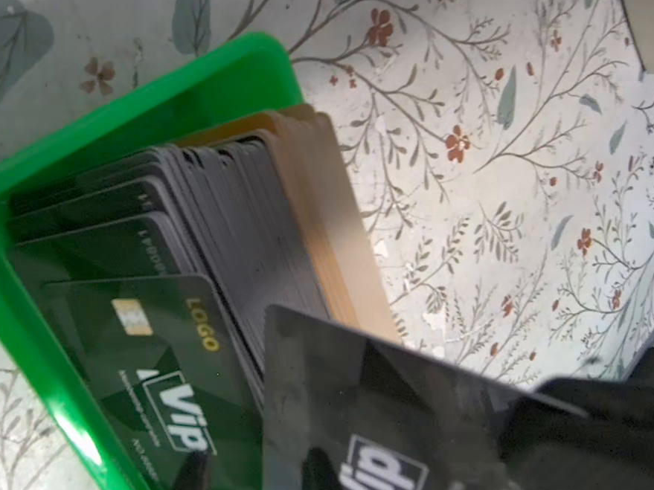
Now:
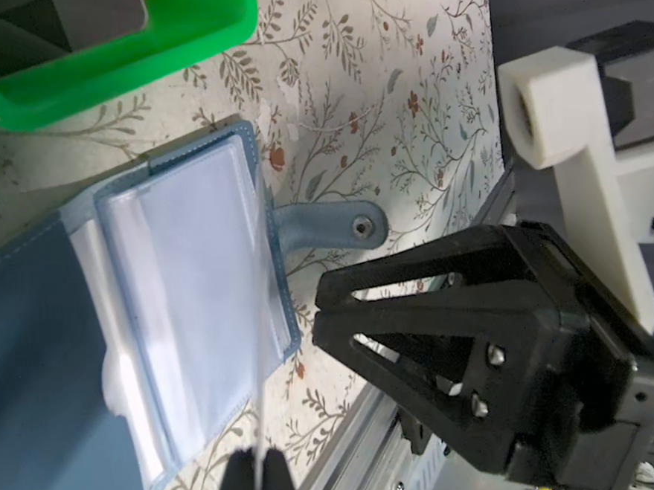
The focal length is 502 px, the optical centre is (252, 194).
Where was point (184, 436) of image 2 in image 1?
out of view
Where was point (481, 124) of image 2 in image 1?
out of view
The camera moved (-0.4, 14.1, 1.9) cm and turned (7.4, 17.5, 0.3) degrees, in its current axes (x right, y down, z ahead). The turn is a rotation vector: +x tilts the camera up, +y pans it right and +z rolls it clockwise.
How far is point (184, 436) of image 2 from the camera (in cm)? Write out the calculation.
In image 1: out of view, so can't triangulate
Depth ≈ 17.6 cm
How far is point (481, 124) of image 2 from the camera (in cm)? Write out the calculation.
In image 1: out of view, so can't triangulate
Depth ≈ 52.2 cm
